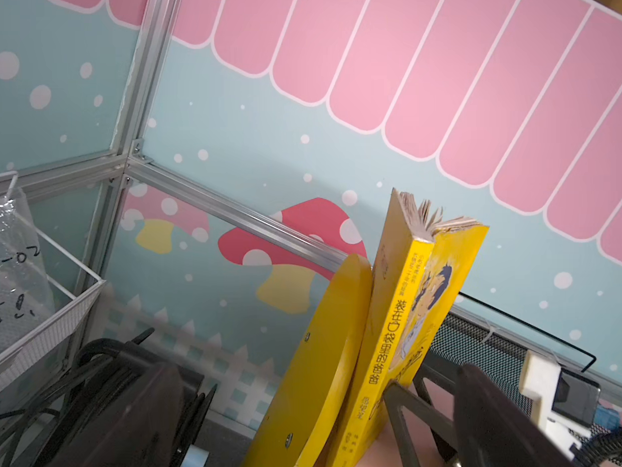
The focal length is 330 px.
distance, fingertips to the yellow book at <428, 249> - 4.8 in
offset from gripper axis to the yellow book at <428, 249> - 2.7 in right / 1.1 in down
